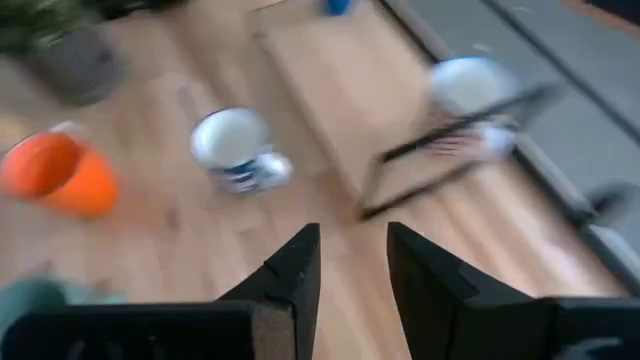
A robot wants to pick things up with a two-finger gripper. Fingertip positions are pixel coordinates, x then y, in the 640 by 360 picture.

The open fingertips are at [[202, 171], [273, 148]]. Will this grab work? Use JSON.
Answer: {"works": true}

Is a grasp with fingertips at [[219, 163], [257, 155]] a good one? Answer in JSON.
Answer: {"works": false, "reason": "too_narrow"}

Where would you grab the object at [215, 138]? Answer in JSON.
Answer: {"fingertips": [[202, 169], [270, 142]]}

